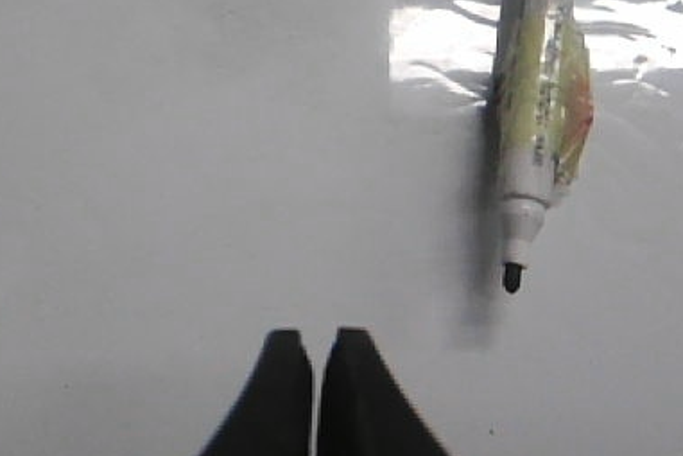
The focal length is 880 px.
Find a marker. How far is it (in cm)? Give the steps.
Position in the image: (542, 79)
Opposite edges: (497, 89), (586, 86)
Size in pixels = √((586 − 497)² + (89 − 86)²) = 89 px
Actual size ≈ 2.6 cm
Distance from the camera = focal length × actual size ÷ size in pixels = 880 × 2.6 ÷ 89 = 25.7 cm
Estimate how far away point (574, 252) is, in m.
0.265
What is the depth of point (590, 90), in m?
0.272
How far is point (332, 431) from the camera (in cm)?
9.4
